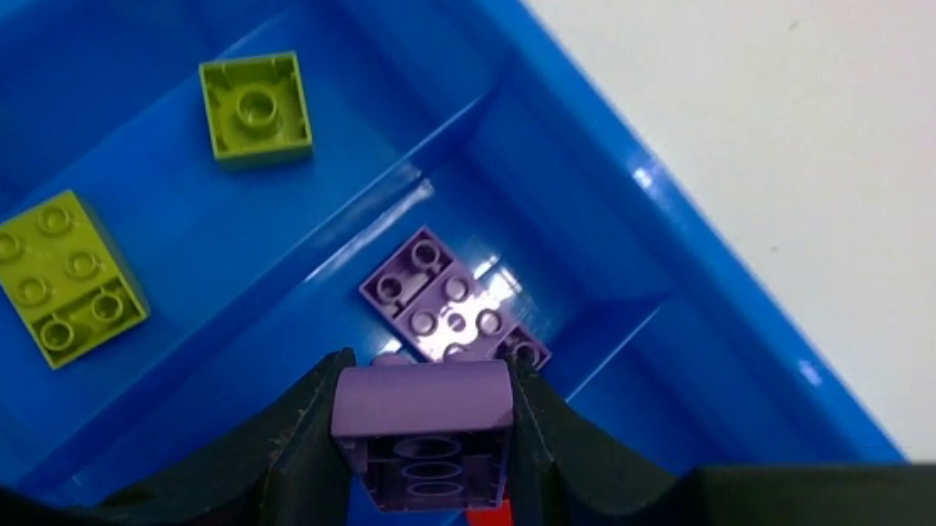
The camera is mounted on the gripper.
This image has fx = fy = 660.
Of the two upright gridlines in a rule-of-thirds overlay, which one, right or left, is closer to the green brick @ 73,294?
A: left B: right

A

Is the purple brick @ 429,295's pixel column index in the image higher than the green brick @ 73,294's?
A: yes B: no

A

